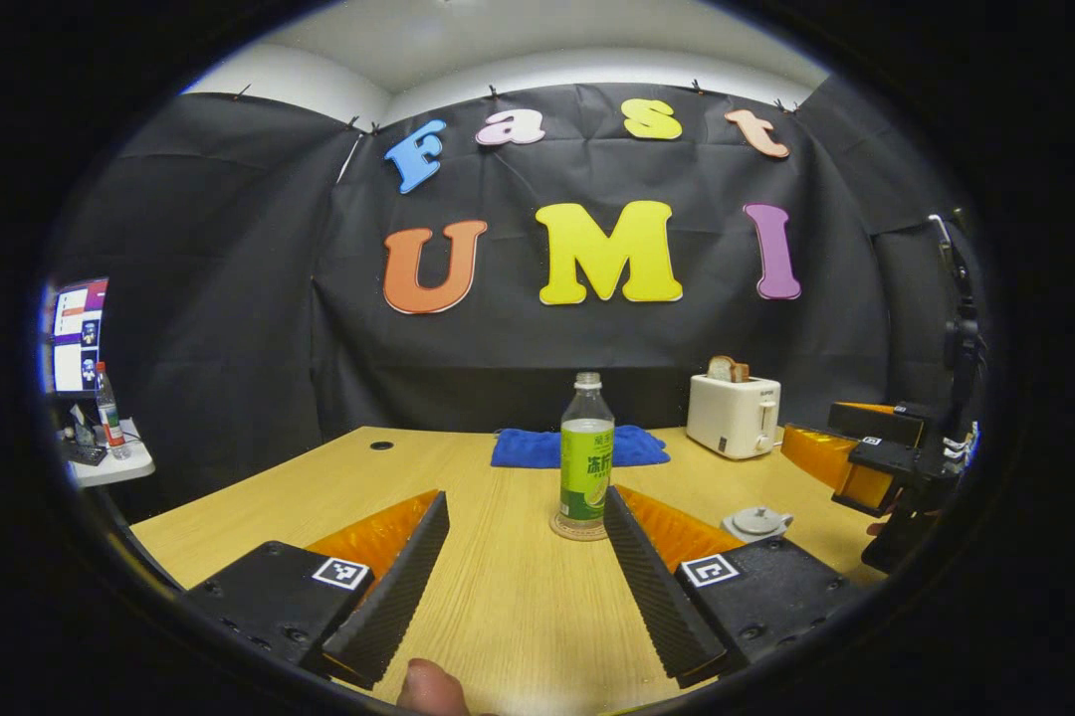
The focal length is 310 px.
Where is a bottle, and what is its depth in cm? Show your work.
Location: (587, 468)
Opposite edges: (560, 453), (611, 458)
Apparent size = sqrt((611 - 560)^2 + (458 - 453)^2) = 51 px
Real size ≈ 5.4 cm
Distance from the camera = focal length * real size / apparent size = 310 * 5.4 / 51 = 32.8 cm
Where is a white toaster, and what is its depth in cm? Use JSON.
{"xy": [733, 417], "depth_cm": 45.4}
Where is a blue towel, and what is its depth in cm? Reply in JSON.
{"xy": [538, 448], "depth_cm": 59.2}
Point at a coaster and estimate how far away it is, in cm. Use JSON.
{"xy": [578, 528], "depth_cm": 31.2}
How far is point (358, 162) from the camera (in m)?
0.81
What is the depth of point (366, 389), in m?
0.78
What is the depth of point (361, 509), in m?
0.34
